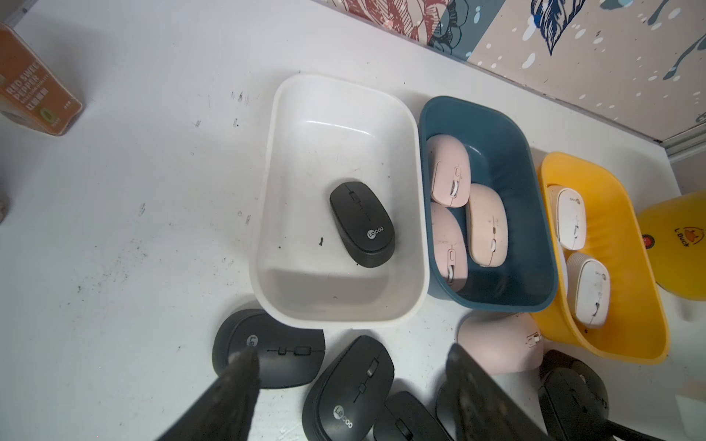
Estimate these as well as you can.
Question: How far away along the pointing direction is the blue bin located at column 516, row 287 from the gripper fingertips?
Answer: 6.9 inches

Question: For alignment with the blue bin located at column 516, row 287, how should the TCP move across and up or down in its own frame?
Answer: right 8.1 inches and down 5.0 inches

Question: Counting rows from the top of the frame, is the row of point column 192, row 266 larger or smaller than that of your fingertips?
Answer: smaller

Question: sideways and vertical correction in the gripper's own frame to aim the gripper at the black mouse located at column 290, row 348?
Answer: left 2.1 inches and down 4.4 inches

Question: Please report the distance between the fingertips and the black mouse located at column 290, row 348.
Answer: 5.9 inches

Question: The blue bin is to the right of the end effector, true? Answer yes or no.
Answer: yes

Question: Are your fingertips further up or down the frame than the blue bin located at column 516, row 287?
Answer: down

